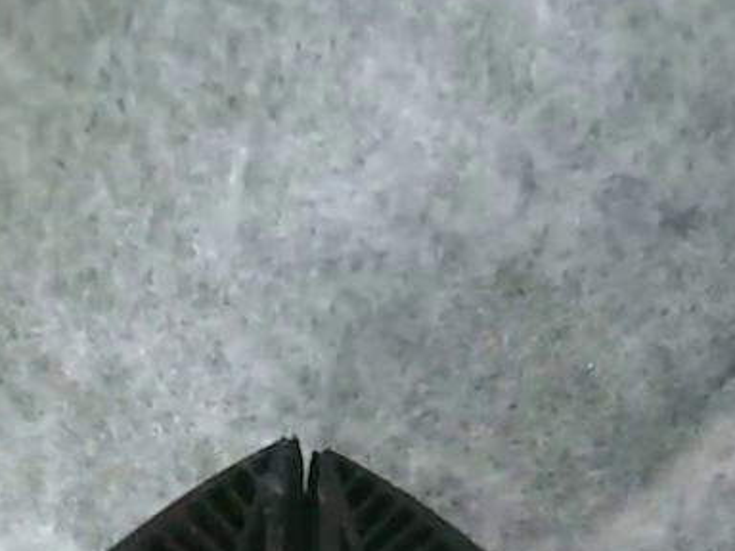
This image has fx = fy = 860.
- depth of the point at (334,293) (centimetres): 13
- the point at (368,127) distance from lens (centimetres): 12
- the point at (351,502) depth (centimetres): 11
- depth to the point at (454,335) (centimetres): 13
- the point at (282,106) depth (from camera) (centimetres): 12
